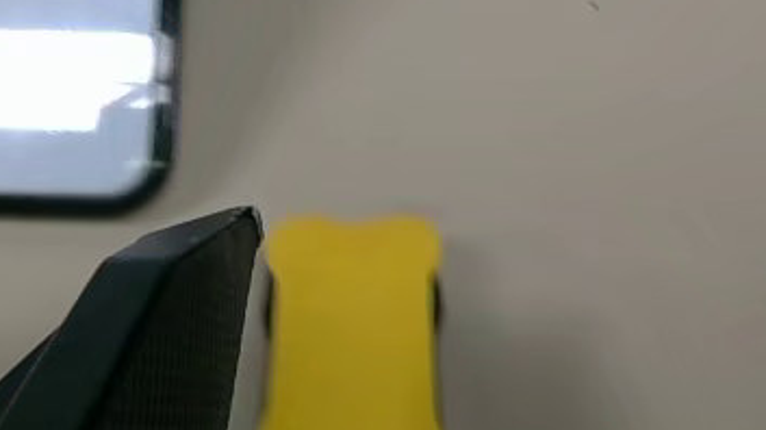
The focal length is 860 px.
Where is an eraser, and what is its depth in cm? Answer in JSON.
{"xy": [346, 389], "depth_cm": 16.3}
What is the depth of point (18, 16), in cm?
20.6
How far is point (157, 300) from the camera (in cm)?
7.2
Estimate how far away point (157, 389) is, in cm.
7.2
